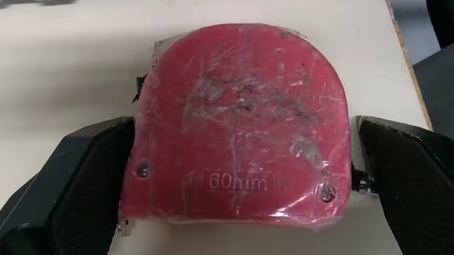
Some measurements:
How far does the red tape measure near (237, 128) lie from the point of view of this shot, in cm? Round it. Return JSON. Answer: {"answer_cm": 8}
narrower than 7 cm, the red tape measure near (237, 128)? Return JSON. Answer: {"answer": true}
